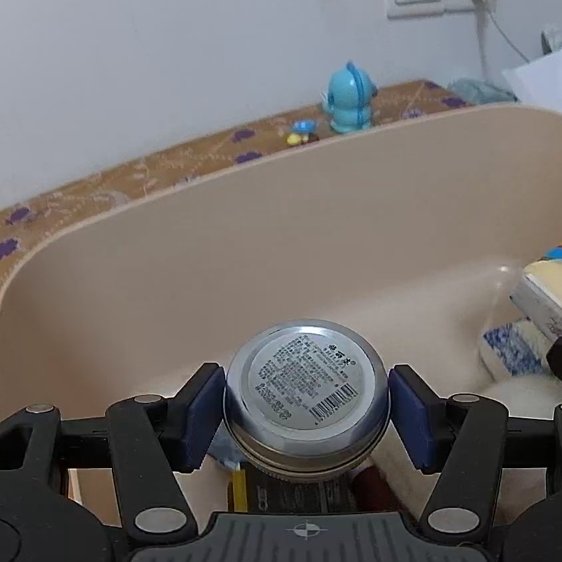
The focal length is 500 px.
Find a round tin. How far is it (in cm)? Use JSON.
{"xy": [305, 393], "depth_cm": 13.2}
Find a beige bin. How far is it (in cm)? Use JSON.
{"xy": [150, 247], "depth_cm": 21.2}
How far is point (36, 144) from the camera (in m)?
0.43
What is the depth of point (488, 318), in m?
0.28
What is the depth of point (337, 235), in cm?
25.4
